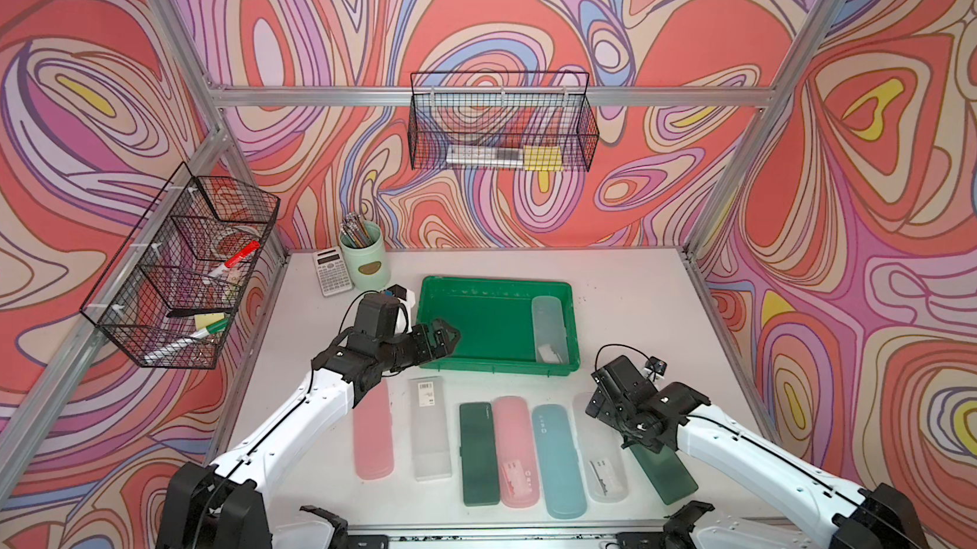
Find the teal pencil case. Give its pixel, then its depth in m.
(562, 483), 0.822 m
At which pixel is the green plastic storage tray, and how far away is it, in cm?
(492, 317), 110.2 cm
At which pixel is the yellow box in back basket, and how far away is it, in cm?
(551, 156), 92.9 cm
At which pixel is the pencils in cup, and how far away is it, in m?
(352, 227), 1.043 m
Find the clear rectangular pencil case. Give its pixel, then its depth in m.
(429, 411), 0.912 m
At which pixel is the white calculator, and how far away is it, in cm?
(333, 275), 115.5 cm
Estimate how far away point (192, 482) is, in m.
0.415
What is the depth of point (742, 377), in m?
1.024
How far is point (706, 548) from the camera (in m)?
0.621
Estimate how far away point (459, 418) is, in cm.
89.5
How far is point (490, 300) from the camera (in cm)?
112.6
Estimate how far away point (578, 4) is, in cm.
81.2
